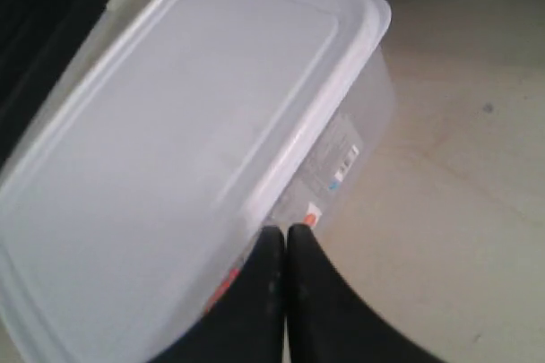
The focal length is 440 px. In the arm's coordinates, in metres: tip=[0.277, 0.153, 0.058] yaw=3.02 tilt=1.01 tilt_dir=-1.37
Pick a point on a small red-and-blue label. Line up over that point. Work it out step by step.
Small red-and-blue label: at (341, 162)
Going straight down, the gripper lands at: (303, 269)
Gap right in the picture ~ 0.004 m
Gap up in the picture ~ 0.053 m
Picture right, in the arm's axes = (cos(yaw), sin(yaw)) = (cos(3.02), sin(3.02)) = (-0.993, 0.121)
Picture up, in the arm's axes = (-sin(yaw), cos(yaw)) = (-0.121, -0.993)
Move = gap right * picture right + gap up * picture up = 0.004 * (-0.993, 0.121) + 0.053 * (-0.121, -0.993) = (-0.010, -0.052) m
Goal = tip + move = (0.277, 0.153) + (-0.010, -0.052) = (0.267, 0.101) m
Distance to move = sqrt((-0.010)**2 + (-0.052)**2) = 0.053 m
Lined up before moving (within 0.02 m)? 0.053 >= 0.02, so no
